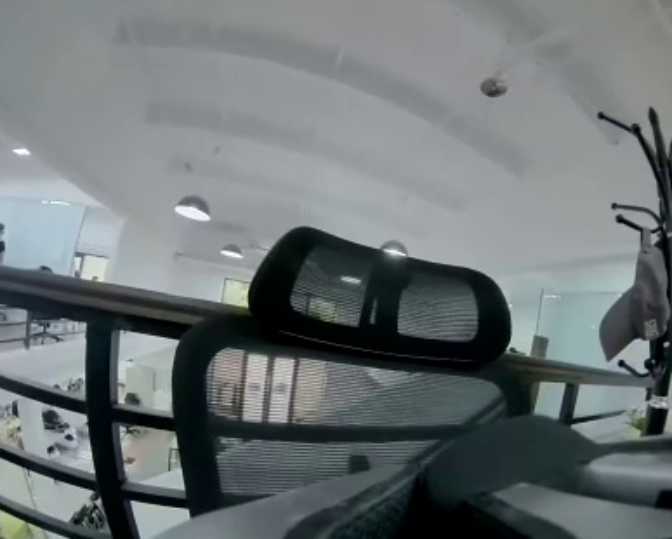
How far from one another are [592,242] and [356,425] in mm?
3118

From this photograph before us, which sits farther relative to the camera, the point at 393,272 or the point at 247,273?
the point at 247,273

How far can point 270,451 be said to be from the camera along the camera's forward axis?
296 mm

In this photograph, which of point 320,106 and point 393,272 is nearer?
point 393,272

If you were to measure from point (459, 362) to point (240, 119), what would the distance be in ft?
13.787

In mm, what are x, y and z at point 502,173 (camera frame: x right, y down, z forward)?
(2201, -1476, 3184)

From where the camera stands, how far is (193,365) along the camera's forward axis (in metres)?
0.306

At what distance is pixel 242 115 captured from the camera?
3.540m

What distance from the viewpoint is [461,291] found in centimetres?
36.5

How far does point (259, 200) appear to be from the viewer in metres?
5.076

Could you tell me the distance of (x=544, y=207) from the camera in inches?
103.82

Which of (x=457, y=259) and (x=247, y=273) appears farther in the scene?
(x=247, y=273)

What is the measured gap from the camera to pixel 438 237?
4824 millimetres

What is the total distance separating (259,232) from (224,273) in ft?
4.339

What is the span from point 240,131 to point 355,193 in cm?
198.6

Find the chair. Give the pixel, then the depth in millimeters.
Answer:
(363, 355), 343 millimeters

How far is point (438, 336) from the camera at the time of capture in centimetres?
34.8

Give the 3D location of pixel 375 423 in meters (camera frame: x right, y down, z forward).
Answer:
(0.046, 0.211, 0.319)
